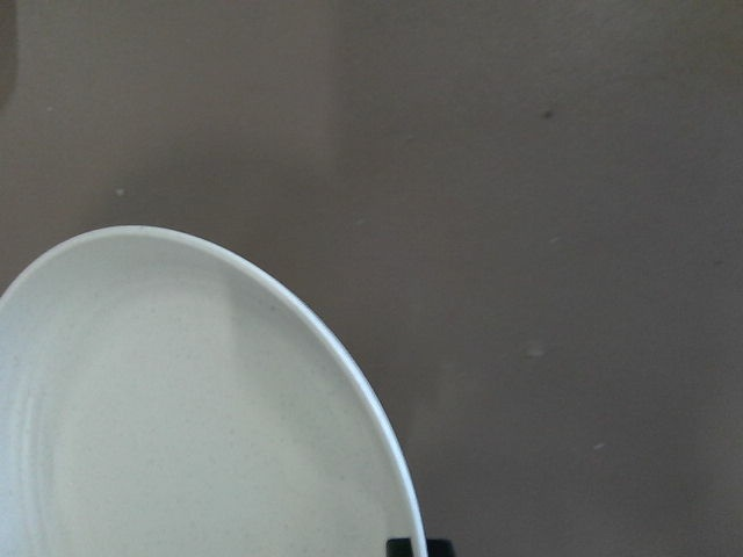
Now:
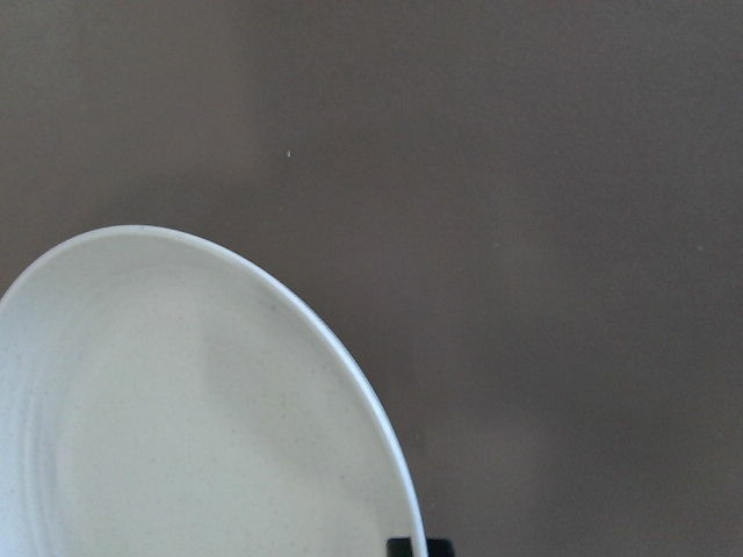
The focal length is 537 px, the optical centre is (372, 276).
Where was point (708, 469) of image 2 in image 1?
out of view
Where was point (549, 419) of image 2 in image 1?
out of view
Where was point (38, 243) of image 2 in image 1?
out of view
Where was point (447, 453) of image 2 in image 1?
out of view
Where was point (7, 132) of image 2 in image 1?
out of view
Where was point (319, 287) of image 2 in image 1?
out of view
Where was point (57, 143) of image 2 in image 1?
out of view
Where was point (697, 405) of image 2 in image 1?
out of view
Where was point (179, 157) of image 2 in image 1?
out of view
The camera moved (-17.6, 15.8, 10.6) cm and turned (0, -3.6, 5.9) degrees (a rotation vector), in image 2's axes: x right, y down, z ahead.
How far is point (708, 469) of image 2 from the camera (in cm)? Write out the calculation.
Same point in image 1: out of view, so can't triangulate
Depth ≈ 17.4 cm
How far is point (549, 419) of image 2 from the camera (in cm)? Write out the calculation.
Same point in image 1: out of view, so can't triangulate
Depth ≈ 18.9 cm
